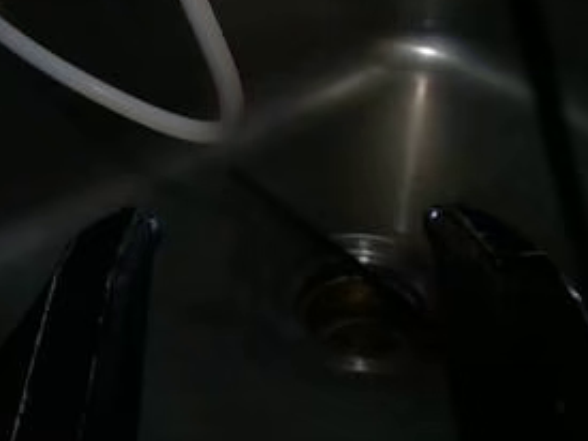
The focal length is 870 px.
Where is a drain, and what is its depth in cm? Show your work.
Location: (373, 332)
Endpoints: (297, 313), (424, 297)
Apparent size = √((424 - 297)² + (313 - 297)²) = 128 px
True size ≈ 7.9 cm
Depth = focal length · true size / apparent size = 870 · 7.9 / 128 = 53.7 cm
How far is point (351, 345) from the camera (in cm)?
49.9
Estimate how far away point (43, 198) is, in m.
0.524
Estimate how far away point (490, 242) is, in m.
0.094
